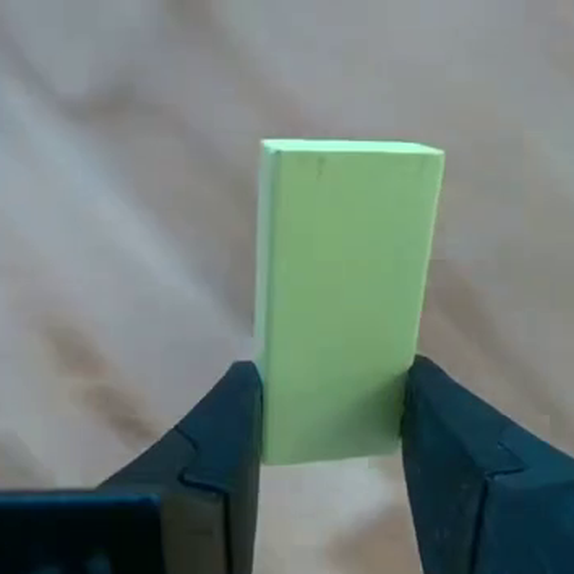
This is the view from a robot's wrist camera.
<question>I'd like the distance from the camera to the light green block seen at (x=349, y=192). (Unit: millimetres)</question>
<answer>86 millimetres</answer>
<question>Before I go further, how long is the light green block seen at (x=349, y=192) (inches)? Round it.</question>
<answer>2 inches</answer>
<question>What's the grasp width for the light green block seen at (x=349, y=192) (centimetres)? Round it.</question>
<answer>3 centimetres</answer>
